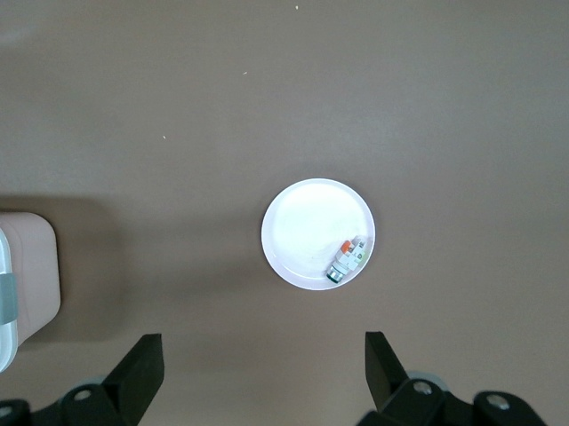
(1) In this picture, how far from the camera is the white plate at pixel (302, 226), in cm? Digits only.
Solution: 57.1
(2) Depth to the spot at pixel (208, 225), please. Use cm. Digits only.
Solution: 57.8
(3) How far do you reckon the spot at pixel (319, 177) is from the spot at pixel (208, 225), in cm? Digits only.
Solution: 20.2
(4) The white plate at pixel (302, 226) to the spot at pixel (99, 57), how far, in cm? Digits only.
Solution: 42.8
(5) Give an estimate of the distance between the spot at pixel (430, 105) and the spot at pixel (269, 98). Use cm. Digits only.
Solution: 25.7
(6) Has the spot at pixel (451, 292) got more than 100 centimeters of space between it and the camera?
Solution: no
(7) How far back from the lens is the spot at pixel (99, 57), in cm? Digits only.
Solution: 54.8
